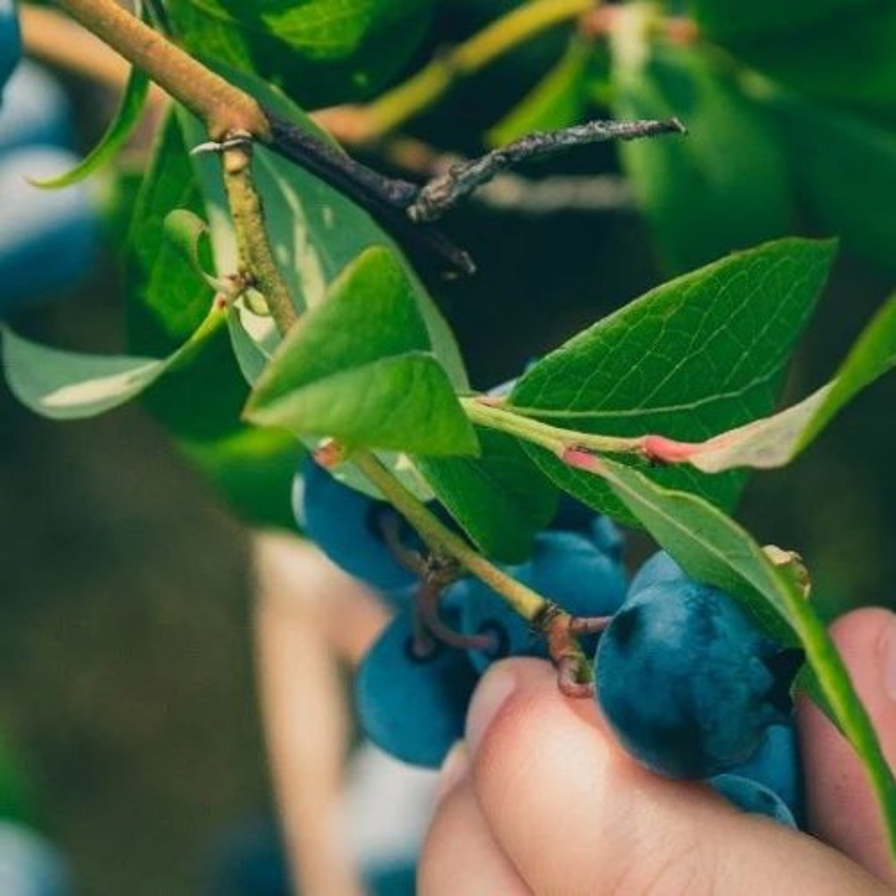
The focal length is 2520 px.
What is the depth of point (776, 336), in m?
0.207
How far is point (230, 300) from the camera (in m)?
0.206
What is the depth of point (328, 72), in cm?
24.1
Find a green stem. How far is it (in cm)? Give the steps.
Pixel: (361, 459)
Endpoints: (224, 155), (525, 617)
Size in the image = √((525 - 224)² + (617 - 155)²) = 551 px
Real size ≈ 4.5 cm
Distance from the camera = focal length · real size / size in the image = 2520 · 4.5 / 551 = 20.6 cm
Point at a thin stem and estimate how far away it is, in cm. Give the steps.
Pixel: (525, 151)
Endpoints: (407, 212), (676, 119)
Size in the image = √((676 - 407)² + (212 - 119)²) = 285 px
Real size ≈ 2.4 cm
Distance from the camera = focal length · real size / size in the image = 2520 · 2.4 / 285 = 21.2 cm
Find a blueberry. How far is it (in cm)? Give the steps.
Pixel: (689, 680)
Endpoints: (629, 597), (744, 760)
Size in the image = √((744 - 629)² + (760 - 597)²) = 199 px
Real size ≈ 1.5 cm
Distance from the camera = focal length · real size / size in the image = 2520 · 1.5 / 199 = 19.0 cm
